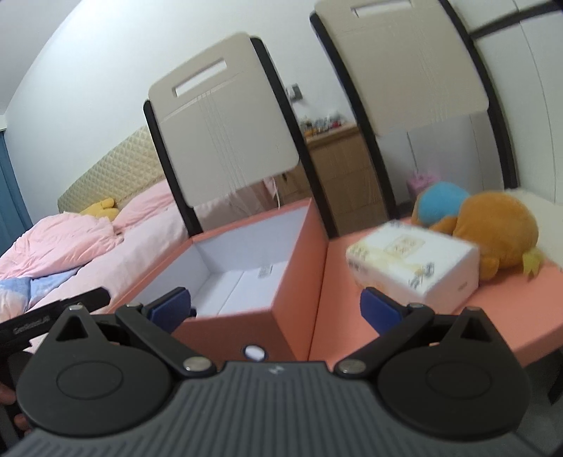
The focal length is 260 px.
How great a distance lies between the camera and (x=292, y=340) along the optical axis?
220 millimetres

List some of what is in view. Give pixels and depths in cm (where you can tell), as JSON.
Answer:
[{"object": "tabletop", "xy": [510, 309]}, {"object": "tissue pack", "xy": [415, 267], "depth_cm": 21.1}]

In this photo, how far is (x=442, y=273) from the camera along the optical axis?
187 mm

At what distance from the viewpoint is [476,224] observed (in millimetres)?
214

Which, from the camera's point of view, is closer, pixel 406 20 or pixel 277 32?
pixel 406 20

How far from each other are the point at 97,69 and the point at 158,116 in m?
1.547

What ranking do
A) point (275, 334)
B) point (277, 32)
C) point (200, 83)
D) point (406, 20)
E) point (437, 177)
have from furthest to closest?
point (277, 32)
point (437, 177)
point (200, 83)
point (406, 20)
point (275, 334)

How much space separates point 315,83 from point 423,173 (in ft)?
2.411

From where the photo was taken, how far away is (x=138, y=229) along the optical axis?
80.7cm

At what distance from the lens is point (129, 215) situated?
1097 millimetres

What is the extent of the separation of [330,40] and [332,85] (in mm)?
883

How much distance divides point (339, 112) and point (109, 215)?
146.5cm

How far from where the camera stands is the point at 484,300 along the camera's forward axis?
0.627 ft

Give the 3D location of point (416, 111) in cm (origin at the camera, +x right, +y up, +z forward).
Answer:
(27.5, 22.3, 41.9)

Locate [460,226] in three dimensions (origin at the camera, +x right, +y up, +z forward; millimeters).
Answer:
(207, 0, 241)

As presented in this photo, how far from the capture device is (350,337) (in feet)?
0.803

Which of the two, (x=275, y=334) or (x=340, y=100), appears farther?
(x=340, y=100)

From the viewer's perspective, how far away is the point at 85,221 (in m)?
0.934
